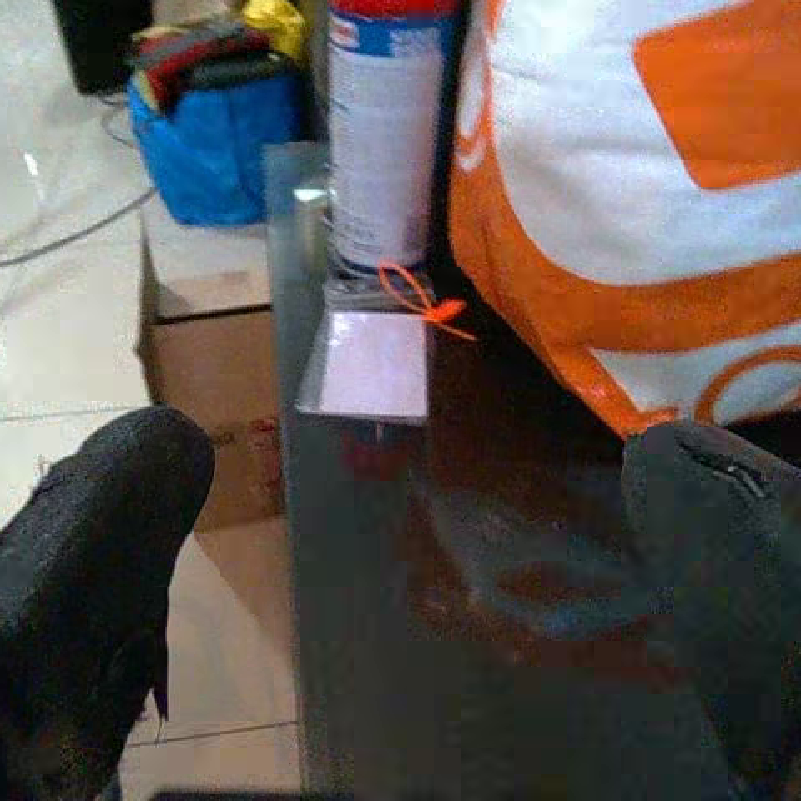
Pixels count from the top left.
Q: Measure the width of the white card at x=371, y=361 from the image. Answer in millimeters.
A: 54mm
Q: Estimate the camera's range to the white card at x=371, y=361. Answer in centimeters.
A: 36.3cm
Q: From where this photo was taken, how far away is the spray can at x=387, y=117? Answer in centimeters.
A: 34.5cm
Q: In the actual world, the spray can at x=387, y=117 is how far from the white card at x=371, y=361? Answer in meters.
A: 0.127m
